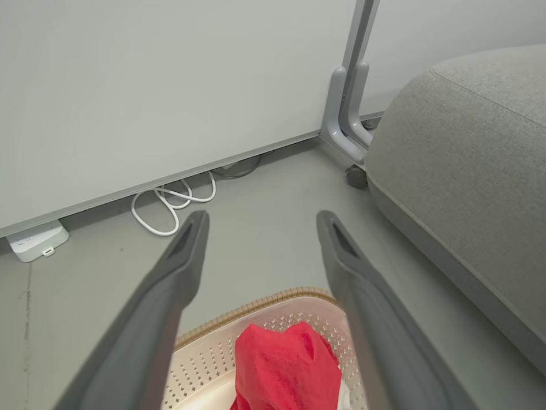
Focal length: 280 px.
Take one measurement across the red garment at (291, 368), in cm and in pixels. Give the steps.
Real size ≈ 12.3 cm
Opposite edges: (235, 368), (341, 368)
Size in the image = 341 - 235 = 106 px
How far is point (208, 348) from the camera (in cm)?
34.9
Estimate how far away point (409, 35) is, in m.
0.716
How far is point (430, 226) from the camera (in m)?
0.475
